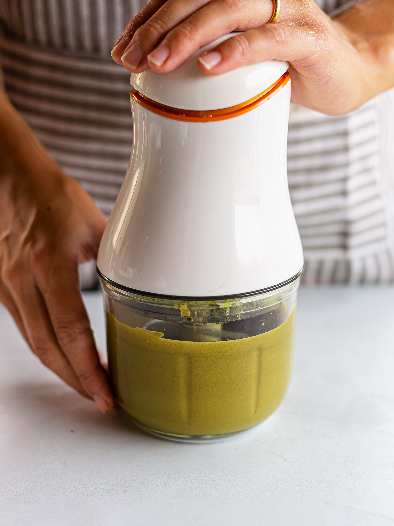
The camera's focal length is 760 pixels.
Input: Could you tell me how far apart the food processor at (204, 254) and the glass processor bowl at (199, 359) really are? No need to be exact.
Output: 6 centimetres
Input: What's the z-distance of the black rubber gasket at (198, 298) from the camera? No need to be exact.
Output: 41 centimetres
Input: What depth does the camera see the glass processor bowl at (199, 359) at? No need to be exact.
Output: 43 centimetres
